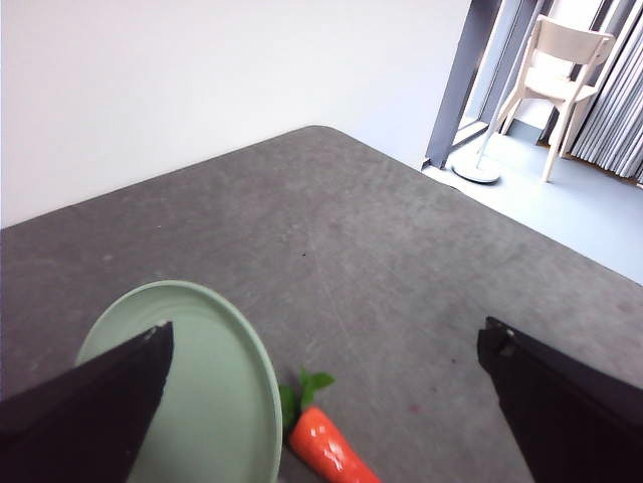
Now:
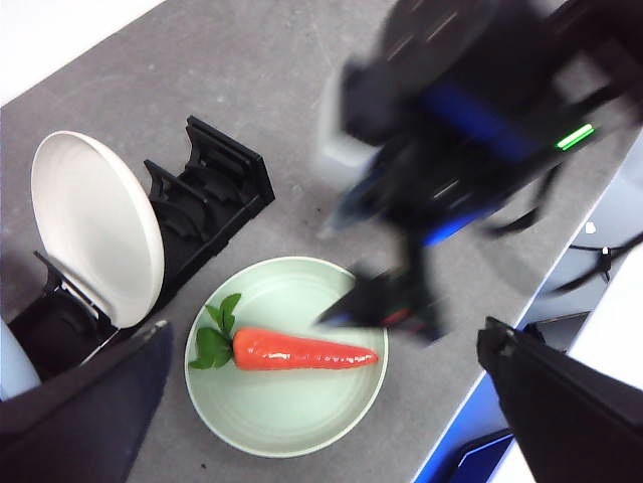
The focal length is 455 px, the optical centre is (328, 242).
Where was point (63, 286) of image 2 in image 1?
out of view
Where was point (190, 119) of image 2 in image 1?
hidden
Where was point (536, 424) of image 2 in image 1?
on the gripper
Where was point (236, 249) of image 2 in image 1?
out of view
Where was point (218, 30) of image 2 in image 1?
[201, 229]
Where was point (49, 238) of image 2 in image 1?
out of view
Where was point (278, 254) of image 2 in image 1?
out of view
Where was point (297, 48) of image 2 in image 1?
[292, 269]
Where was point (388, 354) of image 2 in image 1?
out of view
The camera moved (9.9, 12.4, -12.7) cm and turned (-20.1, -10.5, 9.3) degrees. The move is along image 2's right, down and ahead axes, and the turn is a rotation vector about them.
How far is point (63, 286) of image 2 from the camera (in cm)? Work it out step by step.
Match in image 1: out of view, so can't triangulate
Depth ~ 50.4 cm
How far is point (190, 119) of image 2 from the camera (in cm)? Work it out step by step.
Match in image 1: hidden, so can't triangulate
Depth ~ 53.3 cm
